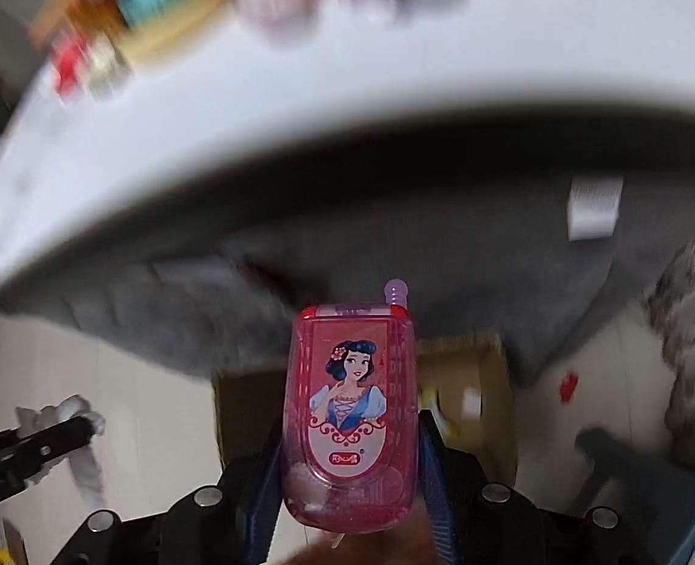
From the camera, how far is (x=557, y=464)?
647 mm

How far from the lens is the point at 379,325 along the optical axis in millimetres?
119

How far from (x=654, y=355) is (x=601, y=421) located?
21.4 cm

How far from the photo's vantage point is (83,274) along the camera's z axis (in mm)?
227

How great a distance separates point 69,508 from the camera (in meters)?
0.978

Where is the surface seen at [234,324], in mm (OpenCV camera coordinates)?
(-137, 48, 435)

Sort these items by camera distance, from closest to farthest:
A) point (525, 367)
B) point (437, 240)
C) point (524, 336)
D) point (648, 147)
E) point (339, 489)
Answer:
point (339, 489) → point (648, 147) → point (437, 240) → point (524, 336) → point (525, 367)

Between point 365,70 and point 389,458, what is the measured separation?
0.144m

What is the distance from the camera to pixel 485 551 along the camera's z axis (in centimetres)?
6.0

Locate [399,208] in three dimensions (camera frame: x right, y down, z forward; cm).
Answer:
(2.8, -4.1, 20.5)

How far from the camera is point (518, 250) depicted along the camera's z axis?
10.66 inches

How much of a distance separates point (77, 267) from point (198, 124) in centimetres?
14.3

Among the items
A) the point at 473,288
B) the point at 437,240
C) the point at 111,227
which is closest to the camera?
the point at 111,227

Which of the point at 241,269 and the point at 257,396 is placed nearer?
the point at 241,269

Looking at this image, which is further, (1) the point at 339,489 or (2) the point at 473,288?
(2) the point at 473,288

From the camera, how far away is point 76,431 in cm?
17.3

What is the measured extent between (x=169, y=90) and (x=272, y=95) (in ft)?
0.271

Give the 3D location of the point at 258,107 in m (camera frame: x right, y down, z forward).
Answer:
(-0.038, -0.077, 0.146)

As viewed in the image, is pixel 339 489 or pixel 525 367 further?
pixel 525 367

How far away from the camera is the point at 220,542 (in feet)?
0.210

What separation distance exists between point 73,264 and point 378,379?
225 millimetres

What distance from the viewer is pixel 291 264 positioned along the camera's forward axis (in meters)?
0.271

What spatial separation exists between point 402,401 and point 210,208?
5.24 inches
